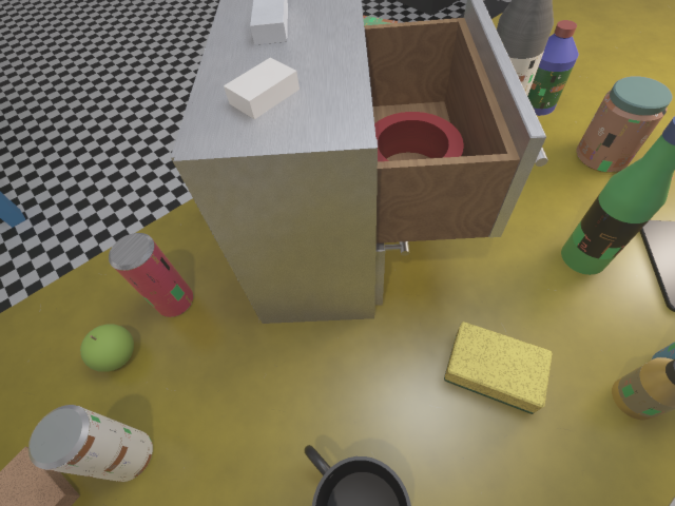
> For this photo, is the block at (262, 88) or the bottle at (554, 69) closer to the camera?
The block.
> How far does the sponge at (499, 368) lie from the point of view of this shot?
17.9 inches.
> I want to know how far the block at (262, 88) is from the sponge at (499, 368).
15.1 inches.
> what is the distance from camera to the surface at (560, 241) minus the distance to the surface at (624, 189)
5.7 inches.
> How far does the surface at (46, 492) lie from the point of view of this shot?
16.6 inches.
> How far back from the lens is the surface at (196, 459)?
18.0 inches.
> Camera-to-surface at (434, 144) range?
18.2 inches.
